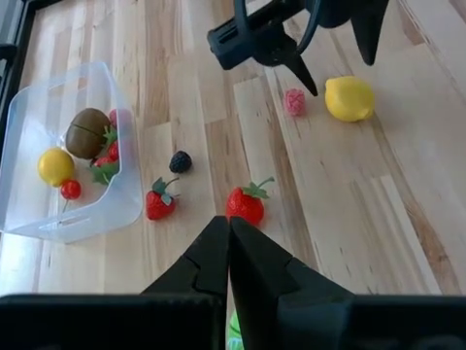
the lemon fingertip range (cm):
33.5
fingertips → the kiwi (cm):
32.3
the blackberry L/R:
left
